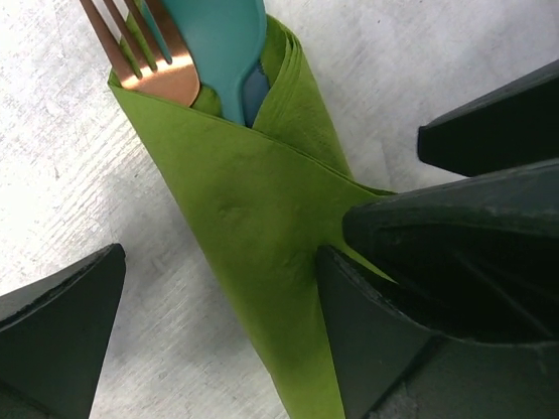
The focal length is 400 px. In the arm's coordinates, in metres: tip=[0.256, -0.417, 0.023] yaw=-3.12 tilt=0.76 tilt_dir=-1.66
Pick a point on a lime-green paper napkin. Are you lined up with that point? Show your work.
Lime-green paper napkin: pixel (257, 222)
Spot straight below the gripper: (221, 251)
Gap right in the image: about 0.011 m
Gap up in the image: about 0.014 m
Image right, in the arm's axes = (cos(yaw), sin(yaw)) = (cos(-3.12), sin(-3.12)) = (-1.000, -0.022)
Image up, in the arm's axes = (-sin(yaw), cos(yaw)) = (0.022, -1.000)
Move = gap right * image right + gap up * image up = 0.011 * (-1.000, -0.022) + 0.014 * (0.022, -1.000) = (-0.011, -0.014) m
New position = tip + move = (0.256, -0.417) + (-0.011, -0.014) = (0.245, -0.431) m
Distance to move = sqrt((-0.011)^2 + (-0.014)^2) = 0.018 m
Lined up (within 0.02 m)? 0.018 < 0.02, so yes
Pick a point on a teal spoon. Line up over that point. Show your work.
Teal spoon: pixel (212, 11)
Spot straight below the gripper: (221, 251)
Gap right in the image: about -0.004 m
Gap up in the image: about 0.081 m
Image right, in the arm's axes = (cos(yaw), sin(yaw)) = (cos(-3.12), sin(-3.12)) = (-1.000, -0.022)
Image up, in the arm's axes = (-sin(yaw), cos(yaw)) = (0.022, -1.000)
Move = gap right * image right + gap up * image up = -0.004 * (-1.000, -0.022) + 0.081 * (0.022, -1.000) = (0.006, -0.081) m
New position = tip + move = (0.256, -0.417) + (0.006, -0.081) = (0.262, -0.498) m
Distance to move = sqrt(0.006^2 + (-0.081)^2) = 0.081 m
Already lined up (within 0.02 m)? 0.081 >= 0.02, so no
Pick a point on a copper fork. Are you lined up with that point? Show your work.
Copper fork: pixel (166, 80)
Spot straight below the gripper: (221, 251)
Gap right in the image: about -0.020 m
Gap up in the image: about 0.061 m
Image right, in the arm's axes = (cos(yaw), sin(yaw)) = (cos(-3.12), sin(-3.12)) = (-1.000, -0.022)
Image up, in the arm's axes = (-sin(yaw), cos(yaw)) = (0.022, -1.000)
Move = gap right * image right + gap up * image up = -0.020 * (-1.000, -0.022) + 0.061 * (0.022, -1.000) = (0.021, -0.061) m
New position = tip + move = (0.256, -0.417) + (0.021, -0.061) = (0.277, -0.478) m
Distance to move = sqrt(0.021^2 + (-0.061)^2) = 0.065 m
Lined up (within 0.02 m)? 0.065 >= 0.02, so no
